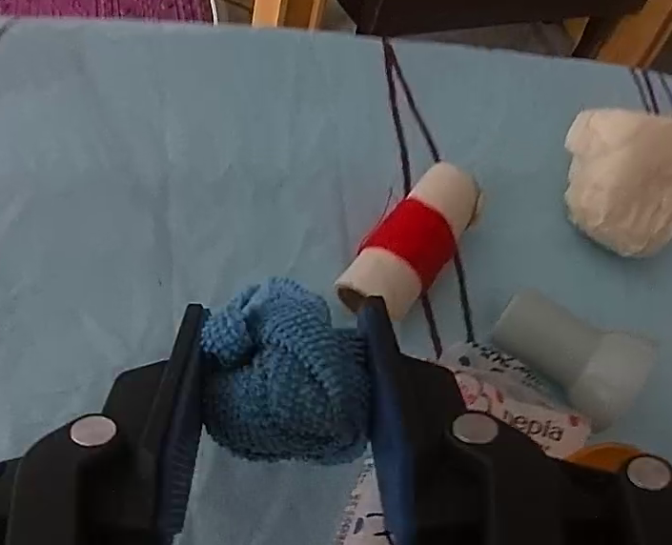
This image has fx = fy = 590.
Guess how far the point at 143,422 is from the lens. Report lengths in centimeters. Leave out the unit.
8.3
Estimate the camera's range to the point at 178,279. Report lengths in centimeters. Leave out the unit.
16.4
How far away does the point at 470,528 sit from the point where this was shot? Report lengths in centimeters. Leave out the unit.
7.3
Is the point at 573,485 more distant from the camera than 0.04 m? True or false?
True
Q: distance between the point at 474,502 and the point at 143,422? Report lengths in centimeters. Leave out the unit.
4.9
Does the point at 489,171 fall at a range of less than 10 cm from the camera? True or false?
False
